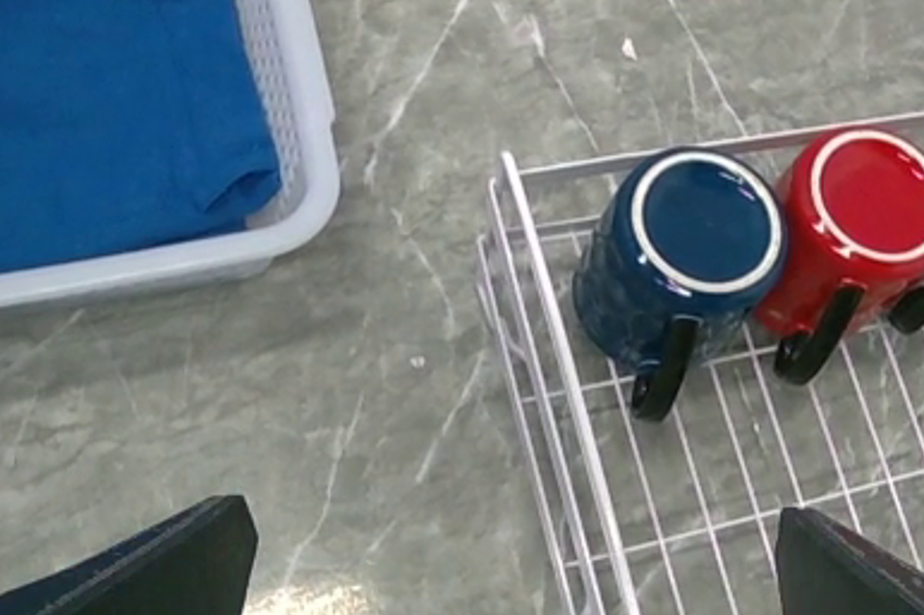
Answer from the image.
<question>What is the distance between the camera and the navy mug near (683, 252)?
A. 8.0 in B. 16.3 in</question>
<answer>B</answer>
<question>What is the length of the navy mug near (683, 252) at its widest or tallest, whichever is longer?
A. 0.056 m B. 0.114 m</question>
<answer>B</answer>
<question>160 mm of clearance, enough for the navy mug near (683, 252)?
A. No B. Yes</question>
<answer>B</answer>
